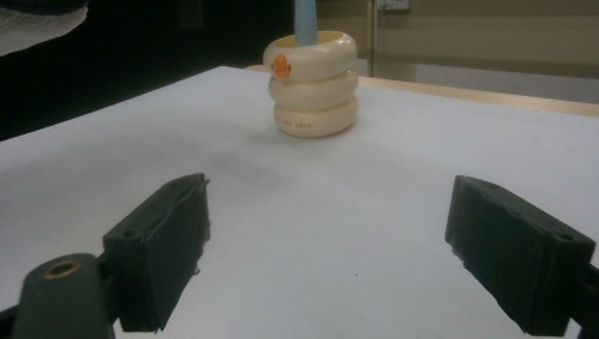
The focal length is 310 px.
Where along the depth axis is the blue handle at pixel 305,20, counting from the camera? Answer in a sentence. The depth is 0.319 m.
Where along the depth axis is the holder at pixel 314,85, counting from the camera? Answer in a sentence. The depth is 0.313 m.
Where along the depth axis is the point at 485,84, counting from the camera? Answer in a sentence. The depth is 1.484 m.
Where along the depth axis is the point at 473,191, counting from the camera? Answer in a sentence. The depth is 0.085 m.
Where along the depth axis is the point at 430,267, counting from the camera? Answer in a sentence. The depth is 0.191 m.
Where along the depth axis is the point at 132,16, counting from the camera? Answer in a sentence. The depth is 0.656 m.
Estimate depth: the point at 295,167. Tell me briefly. Around 0.304 m.
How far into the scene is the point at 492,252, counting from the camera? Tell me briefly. Somewhere near 0.078 m.
